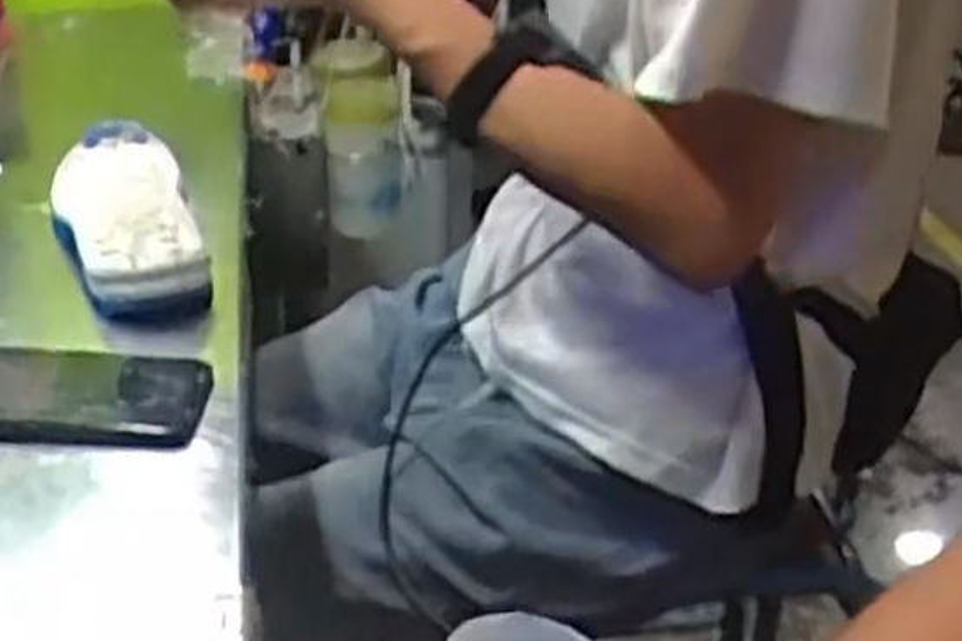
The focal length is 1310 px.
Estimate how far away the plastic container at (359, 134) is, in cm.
119.9
